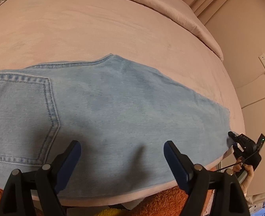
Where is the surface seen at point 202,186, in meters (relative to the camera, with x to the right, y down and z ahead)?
(0.042, 0.045, 0.051)

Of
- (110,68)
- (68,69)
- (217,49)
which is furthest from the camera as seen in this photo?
(217,49)

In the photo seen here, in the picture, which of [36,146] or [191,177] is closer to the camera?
[191,177]

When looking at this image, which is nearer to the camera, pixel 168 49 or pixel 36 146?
pixel 36 146

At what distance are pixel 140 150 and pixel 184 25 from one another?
28.74 inches

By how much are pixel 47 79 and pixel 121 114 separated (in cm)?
11.3

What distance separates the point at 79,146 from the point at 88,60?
0.463 ft

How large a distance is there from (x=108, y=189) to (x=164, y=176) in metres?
0.087

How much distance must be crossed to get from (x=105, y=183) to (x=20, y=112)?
137 millimetres

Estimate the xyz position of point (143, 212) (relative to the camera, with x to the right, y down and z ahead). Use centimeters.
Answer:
(3.2, 24.3, 20.6)

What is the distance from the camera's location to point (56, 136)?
0.118m

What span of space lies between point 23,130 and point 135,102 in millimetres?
163

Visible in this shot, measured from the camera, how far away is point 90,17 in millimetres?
235

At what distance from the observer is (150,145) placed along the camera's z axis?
0.170 metres

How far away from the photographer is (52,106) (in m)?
0.127

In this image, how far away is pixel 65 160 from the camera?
0.235 ft

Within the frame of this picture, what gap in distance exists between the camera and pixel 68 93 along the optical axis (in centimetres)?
14.3

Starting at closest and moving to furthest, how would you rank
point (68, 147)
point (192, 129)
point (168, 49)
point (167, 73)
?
point (68, 147) < point (192, 129) < point (167, 73) < point (168, 49)

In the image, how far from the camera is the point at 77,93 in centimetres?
15.0

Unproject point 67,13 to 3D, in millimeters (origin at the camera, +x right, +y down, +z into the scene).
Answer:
(-161, -244, 207)

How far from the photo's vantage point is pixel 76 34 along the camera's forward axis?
190 millimetres

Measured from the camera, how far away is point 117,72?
7.33 inches

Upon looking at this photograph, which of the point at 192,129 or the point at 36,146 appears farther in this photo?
the point at 192,129
